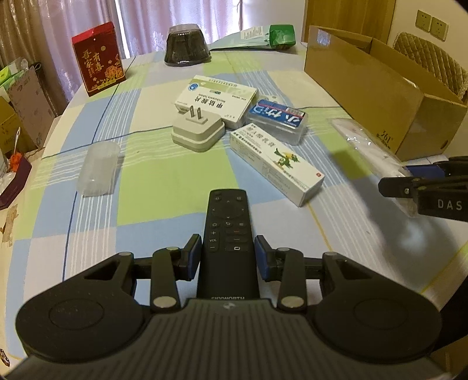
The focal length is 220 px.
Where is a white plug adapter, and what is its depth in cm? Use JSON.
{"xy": [197, 132], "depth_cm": 27.5}
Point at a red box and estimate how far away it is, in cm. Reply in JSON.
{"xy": [96, 49], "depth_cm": 35.1}
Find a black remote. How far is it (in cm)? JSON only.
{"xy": [228, 265], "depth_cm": 13.6}
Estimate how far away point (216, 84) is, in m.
0.327
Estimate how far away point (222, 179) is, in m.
0.259
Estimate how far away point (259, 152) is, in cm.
24.8
